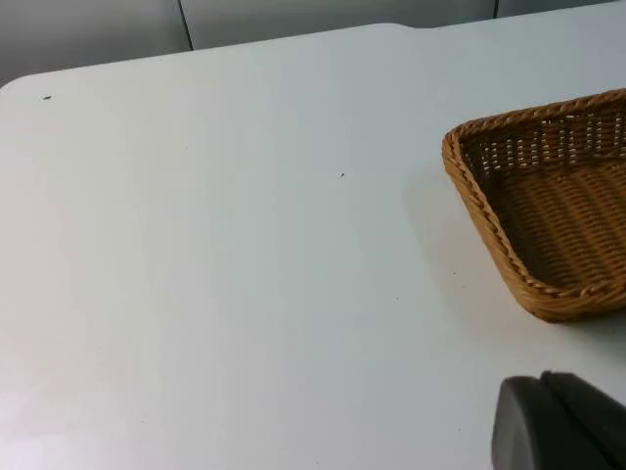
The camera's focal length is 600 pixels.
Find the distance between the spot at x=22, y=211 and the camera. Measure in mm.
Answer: approx. 576 millimeters
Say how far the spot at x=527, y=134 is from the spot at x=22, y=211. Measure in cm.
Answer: approx. 46.8 centimeters
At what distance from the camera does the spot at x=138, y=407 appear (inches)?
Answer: approx. 16.9 inches
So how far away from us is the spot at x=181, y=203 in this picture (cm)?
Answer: approx. 56.4 centimeters
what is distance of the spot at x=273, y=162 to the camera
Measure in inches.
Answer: approx. 23.3 inches
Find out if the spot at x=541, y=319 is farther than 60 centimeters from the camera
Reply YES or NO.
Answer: NO
